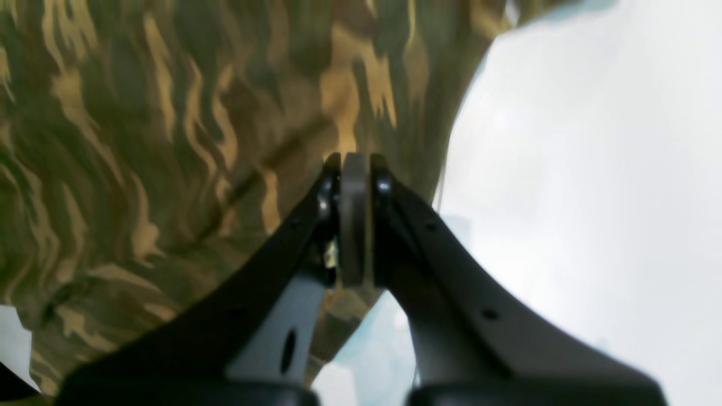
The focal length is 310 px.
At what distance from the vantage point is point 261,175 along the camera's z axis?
163 millimetres

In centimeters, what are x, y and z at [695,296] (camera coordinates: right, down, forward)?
(13.9, 3.9, 12.6)

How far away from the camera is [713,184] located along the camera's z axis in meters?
0.120

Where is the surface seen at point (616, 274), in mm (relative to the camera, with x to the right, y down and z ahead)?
(109, 31, 132)

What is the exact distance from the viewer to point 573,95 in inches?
5.00

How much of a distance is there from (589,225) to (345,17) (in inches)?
5.60

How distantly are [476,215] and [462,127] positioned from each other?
0.040 meters

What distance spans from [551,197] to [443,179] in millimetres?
46

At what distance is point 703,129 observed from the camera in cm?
11.9

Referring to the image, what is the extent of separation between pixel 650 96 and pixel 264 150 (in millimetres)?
170

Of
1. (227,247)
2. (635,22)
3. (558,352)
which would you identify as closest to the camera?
(558,352)

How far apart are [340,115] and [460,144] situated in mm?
59

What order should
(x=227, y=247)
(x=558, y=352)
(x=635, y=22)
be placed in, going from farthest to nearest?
(x=227, y=247) > (x=635, y=22) > (x=558, y=352)

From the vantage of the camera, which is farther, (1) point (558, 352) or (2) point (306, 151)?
(2) point (306, 151)

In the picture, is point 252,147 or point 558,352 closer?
point 558,352

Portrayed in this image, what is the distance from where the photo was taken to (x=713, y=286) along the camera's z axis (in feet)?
0.408

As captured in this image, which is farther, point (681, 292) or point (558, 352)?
point (681, 292)

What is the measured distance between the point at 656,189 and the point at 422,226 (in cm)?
11.4

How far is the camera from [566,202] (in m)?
0.132

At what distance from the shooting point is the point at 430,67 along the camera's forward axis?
0.453ft

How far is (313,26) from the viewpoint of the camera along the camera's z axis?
0.146m

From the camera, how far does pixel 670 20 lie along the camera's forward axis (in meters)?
0.117

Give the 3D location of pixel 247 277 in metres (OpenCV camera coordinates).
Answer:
(-0.024, 0.016, 0.066)
